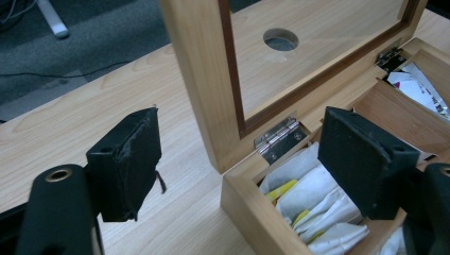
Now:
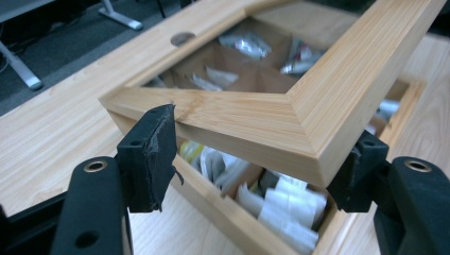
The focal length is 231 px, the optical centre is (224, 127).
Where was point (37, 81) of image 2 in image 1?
[64, 29]
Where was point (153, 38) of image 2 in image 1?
[240, 29]
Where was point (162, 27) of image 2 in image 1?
[251, 13]
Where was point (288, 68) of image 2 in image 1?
out of view
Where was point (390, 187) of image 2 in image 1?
on the gripper
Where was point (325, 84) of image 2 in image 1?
out of view
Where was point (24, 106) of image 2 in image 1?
[67, 99]
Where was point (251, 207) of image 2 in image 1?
out of view
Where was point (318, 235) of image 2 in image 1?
out of view
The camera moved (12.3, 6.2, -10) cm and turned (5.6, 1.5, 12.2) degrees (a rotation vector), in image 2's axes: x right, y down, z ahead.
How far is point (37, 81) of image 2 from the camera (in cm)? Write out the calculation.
Same point in image 1: (64, 29)
Lens distortion: small
Without the rotation = (64, 29) rotated by (-5.6, -1.5, -12.2) degrees = (45, 89)
Shift in x = 45 − 37 = 8 px, too small to triangulate
Depth by eye ≈ 136.0 cm
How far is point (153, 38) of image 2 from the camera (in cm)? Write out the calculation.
Same point in image 1: (240, 29)
Lens distortion: small
Without the rotation = (240, 29) rotated by (-5.6, -1.5, -12.2) degrees = (216, 54)
Shift in x = 216 − 153 = 63 px
Pixels from centre = 216 − 224 = -8 px
Depth = (focal length × move right − pixels from centre × move ahead) ÷ shift = (231 × 12.3 − (-8) × (-10)) ÷ 63 = (2841.3 − 80) ÷ 63 = 2761.3 ÷ 63 = 43.8 cm
